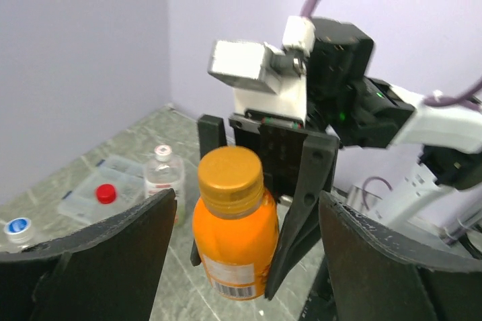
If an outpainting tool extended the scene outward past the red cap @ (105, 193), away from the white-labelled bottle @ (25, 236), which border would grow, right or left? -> right
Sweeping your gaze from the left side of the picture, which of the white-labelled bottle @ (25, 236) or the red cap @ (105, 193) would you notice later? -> the red cap
